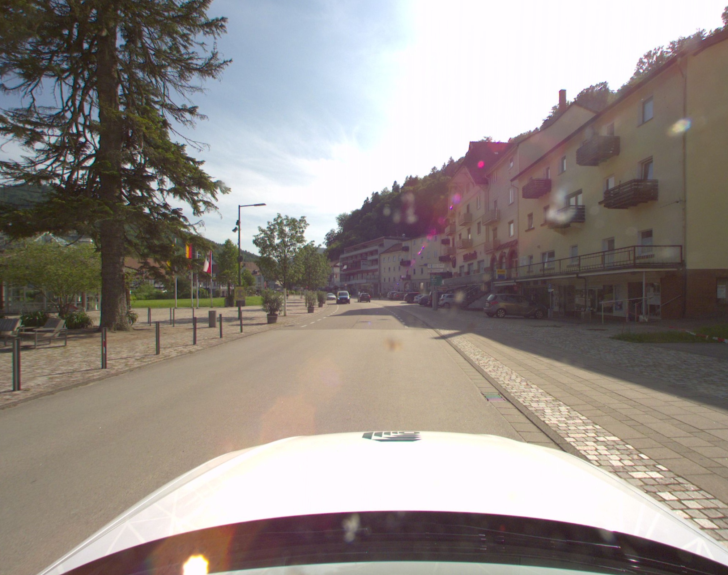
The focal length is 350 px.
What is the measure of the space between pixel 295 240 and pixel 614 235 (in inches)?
833

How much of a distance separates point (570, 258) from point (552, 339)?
1623 cm

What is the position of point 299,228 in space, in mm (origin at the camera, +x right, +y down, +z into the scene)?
(-4591, -4243, 26167)

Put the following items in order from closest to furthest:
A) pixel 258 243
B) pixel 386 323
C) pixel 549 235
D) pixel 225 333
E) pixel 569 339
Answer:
pixel 569 339, pixel 225 333, pixel 386 323, pixel 258 243, pixel 549 235

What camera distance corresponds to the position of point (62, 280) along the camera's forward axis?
65.7 feet

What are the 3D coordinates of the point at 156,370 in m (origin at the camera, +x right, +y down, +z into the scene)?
(-4.44, 1.79, 7.82)

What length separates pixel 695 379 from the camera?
553cm

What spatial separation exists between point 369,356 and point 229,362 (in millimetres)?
3313

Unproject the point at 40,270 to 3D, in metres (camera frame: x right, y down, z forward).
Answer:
(-18.71, -0.96, 21.73)

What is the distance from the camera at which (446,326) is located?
16796 mm

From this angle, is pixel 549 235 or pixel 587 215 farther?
pixel 549 235

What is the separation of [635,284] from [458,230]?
34.3 m

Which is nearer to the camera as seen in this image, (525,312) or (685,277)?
(685,277)

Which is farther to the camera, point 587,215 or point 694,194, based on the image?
point 587,215

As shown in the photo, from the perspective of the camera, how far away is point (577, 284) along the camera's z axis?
23.4 m

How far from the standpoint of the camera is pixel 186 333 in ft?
48.7

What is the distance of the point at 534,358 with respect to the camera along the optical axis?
27.1 feet

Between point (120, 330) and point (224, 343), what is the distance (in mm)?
4981

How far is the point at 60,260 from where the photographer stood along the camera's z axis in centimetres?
2120

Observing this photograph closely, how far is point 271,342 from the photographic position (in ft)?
38.8

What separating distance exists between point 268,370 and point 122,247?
36.0 ft

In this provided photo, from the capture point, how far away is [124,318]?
14.3 m

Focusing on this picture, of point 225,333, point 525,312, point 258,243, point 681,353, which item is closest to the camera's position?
point 681,353
